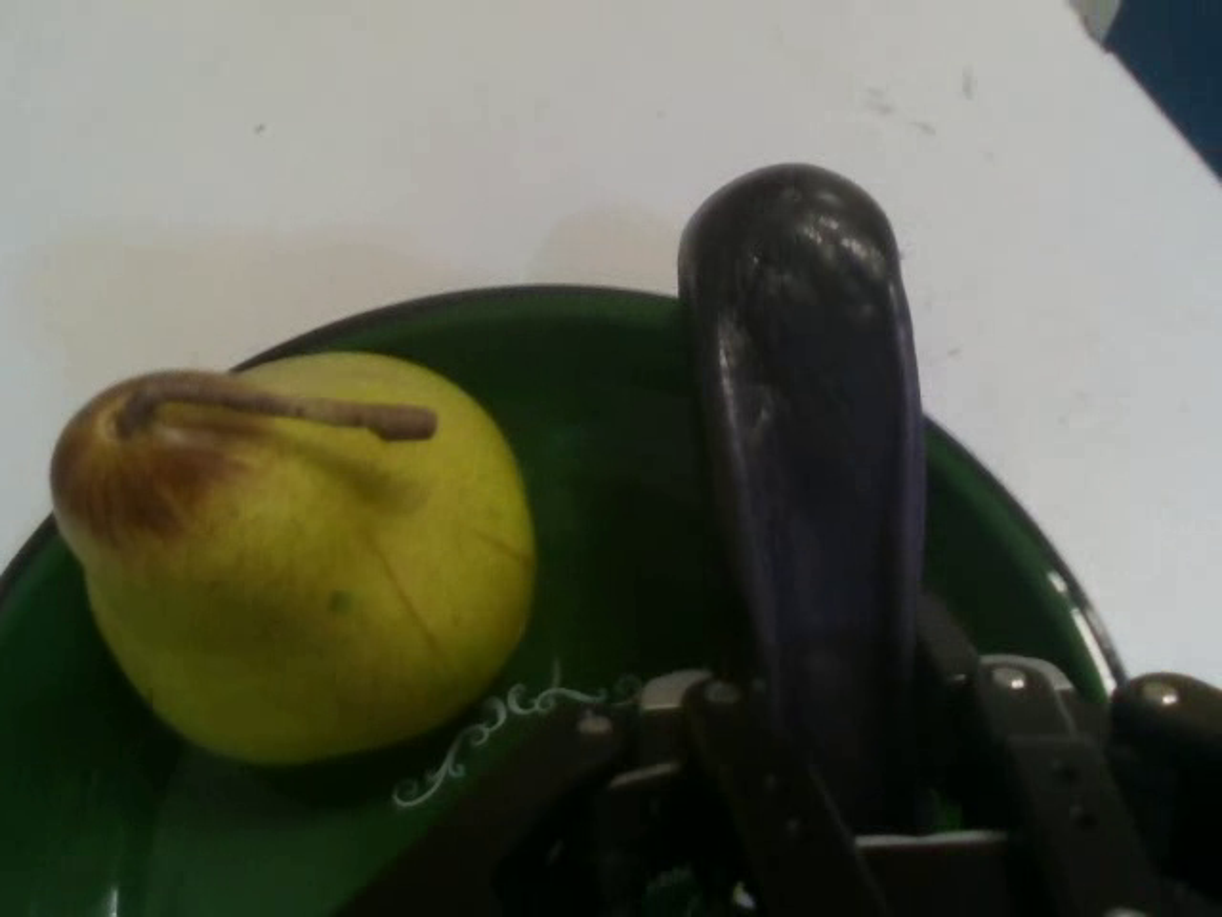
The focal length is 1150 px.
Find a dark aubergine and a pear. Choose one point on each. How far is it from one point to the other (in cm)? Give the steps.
Dark aubergine: at (810, 461), depth ~ 16.5 cm
Pear: at (304, 554), depth ~ 17.6 cm
Difference in the image plane ~ 7.6 cm
Depth difference = 17.6 - 16.5 = 1.1 cm
Straight-line distance = sqrt(difference in the image plane**2 + depth difference**2) = sqrt(7.6**2 + 1.1**2) = 7.7 cm
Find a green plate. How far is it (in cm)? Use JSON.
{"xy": [611, 554], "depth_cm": 25.2}
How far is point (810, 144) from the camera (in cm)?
30.9
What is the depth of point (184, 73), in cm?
32.1
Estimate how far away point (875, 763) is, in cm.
16.2
